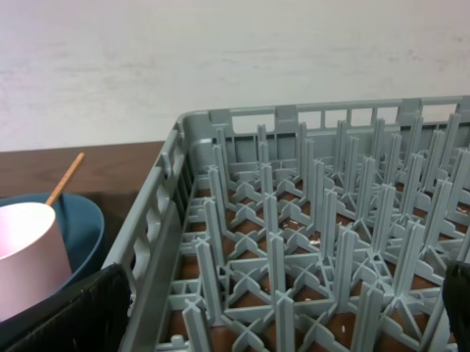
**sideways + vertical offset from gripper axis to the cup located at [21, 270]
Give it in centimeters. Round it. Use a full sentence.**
The sideways and vertical offset from the gripper's axis to the cup located at [21, 270] is 19 centimetres to the left and 9 centimetres down.

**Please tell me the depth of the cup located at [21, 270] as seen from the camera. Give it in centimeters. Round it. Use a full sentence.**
The cup located at [21, 270] has a depth from the camera of 23 centimetres.

